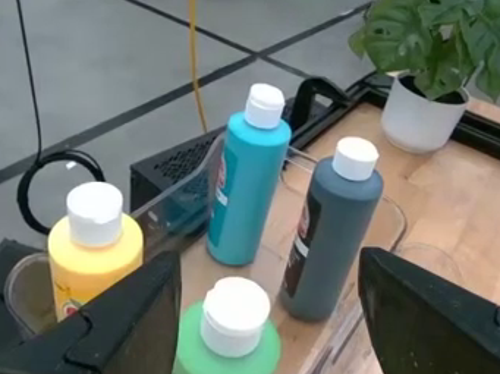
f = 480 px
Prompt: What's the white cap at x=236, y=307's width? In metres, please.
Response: 0.026 m

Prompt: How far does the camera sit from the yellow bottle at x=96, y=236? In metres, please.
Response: 0.237 m

